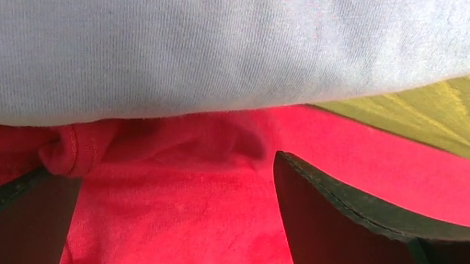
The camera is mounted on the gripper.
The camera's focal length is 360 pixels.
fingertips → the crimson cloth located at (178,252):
3 in
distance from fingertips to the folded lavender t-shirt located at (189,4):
3 in
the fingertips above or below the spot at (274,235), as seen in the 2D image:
above
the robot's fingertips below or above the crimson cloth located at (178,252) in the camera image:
above
